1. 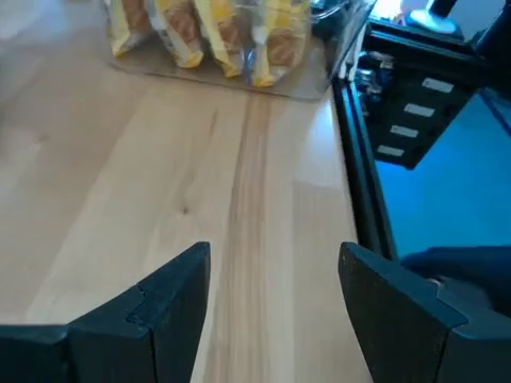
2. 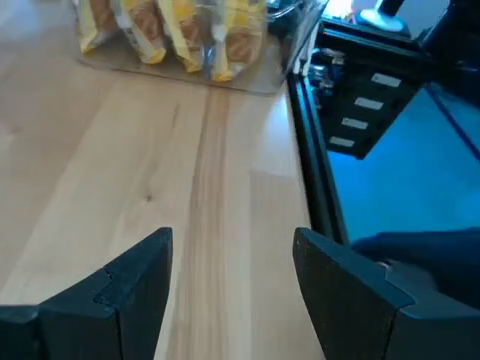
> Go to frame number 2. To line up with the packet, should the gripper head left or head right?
Left
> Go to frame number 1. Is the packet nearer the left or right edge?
Left
